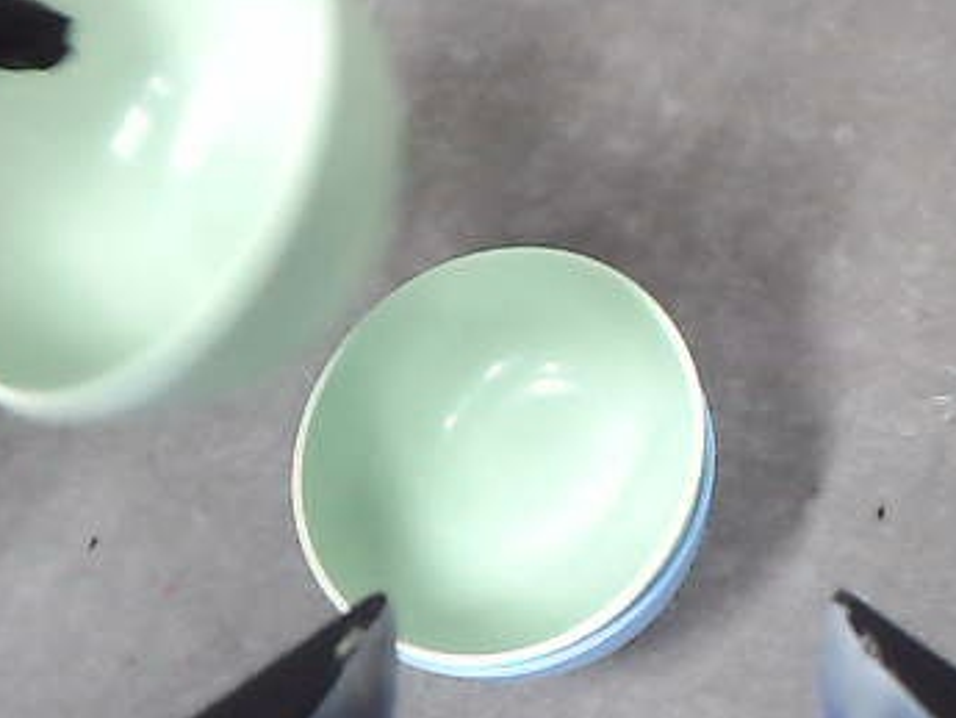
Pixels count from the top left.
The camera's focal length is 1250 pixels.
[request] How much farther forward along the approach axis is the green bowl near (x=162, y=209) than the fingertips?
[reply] The green bowl near (x=162, y=209) is 29.0 cm ahead.
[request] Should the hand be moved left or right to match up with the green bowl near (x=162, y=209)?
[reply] I'm going with left.
